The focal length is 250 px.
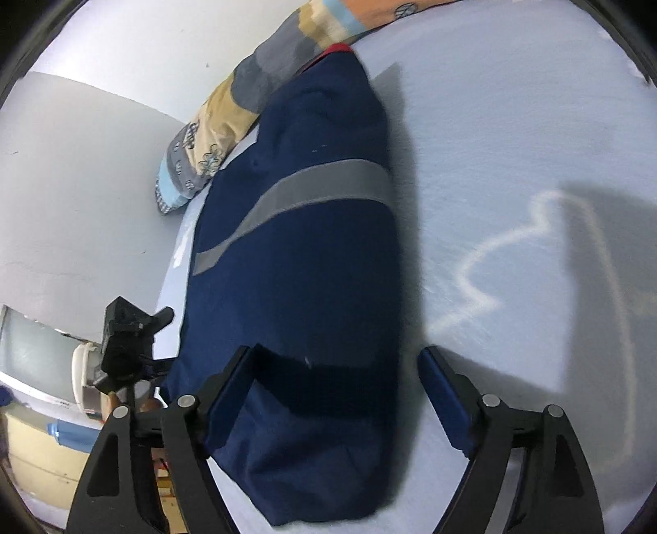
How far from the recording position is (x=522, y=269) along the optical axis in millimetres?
81

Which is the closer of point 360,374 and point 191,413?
point 191,413

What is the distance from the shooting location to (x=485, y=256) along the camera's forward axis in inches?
3.72

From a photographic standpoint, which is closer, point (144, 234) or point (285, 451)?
point (285, 451)

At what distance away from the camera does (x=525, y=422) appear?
1.99 inches

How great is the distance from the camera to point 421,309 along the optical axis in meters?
0.109

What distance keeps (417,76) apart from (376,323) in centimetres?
21.3

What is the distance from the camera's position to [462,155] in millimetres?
114

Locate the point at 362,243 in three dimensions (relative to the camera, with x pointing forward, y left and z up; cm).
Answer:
(10.8, -1.2, 1.6)

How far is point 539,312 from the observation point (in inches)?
2.82

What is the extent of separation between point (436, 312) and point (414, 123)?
0.132 meters

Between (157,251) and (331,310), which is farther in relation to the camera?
(157,251)

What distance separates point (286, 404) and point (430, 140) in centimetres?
16.7

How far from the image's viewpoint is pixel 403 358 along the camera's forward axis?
10.8cm

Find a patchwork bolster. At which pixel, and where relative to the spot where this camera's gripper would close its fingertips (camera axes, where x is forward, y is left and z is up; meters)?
(230,102), offset (0.284, 0.225, 0.423)

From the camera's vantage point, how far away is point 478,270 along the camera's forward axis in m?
0.095

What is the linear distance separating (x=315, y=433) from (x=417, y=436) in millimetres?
44

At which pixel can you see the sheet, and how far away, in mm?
[513, 164], 91 mm

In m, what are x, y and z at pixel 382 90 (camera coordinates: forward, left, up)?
(0.184, -0.046, 0.179)
